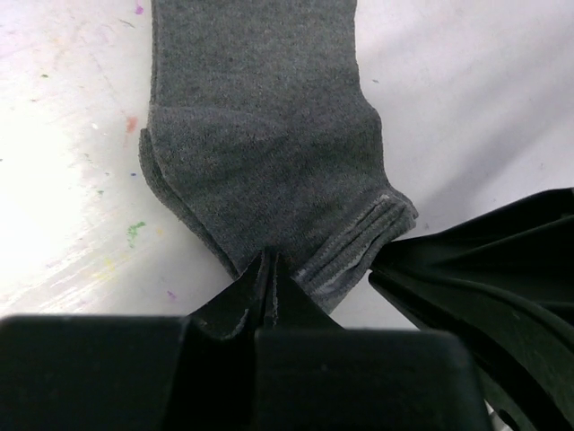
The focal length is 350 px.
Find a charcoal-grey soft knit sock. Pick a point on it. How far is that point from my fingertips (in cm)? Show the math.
Where the fingertips would meet: at (271, 259), depth ≈ 14.9 cm
Charcoal-grey soft knit sock: at (262, 147), depth ≈ 14.4 cm
Ahead = object depth - fingertip depth = 14.4 - 14.9 = -0.5 cm
Right of the fingertips ≈ -0.4 cm
Down from the fingertips ≈ -4.6 cm
Straight-line distance = √(ahead² + right² + down²) = √((-0.5)² + (-0.4)² + (-4.6)²) = 4.6 cm
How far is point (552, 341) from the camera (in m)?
0.070
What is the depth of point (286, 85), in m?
0.150
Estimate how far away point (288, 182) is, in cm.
15.2
